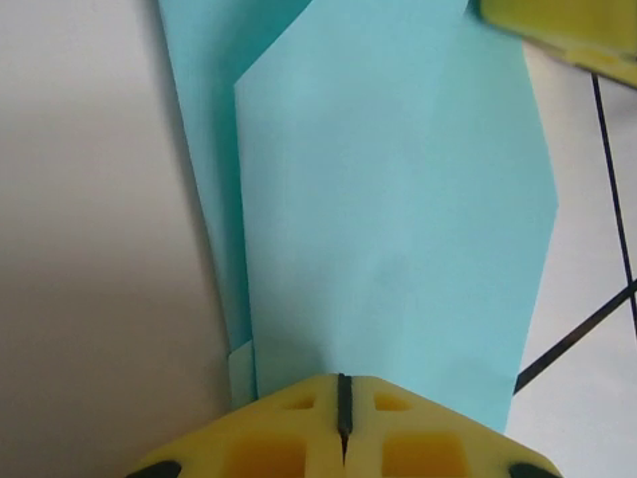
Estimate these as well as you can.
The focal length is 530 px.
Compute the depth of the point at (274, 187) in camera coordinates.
~8.4 cm
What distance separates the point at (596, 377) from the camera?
~15.8 cm
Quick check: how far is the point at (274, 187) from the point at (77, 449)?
~4.6 cm
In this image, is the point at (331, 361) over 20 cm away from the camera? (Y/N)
N
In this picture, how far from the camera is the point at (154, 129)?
~8.0 cm
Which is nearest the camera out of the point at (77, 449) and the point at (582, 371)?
the point at (77, 449)
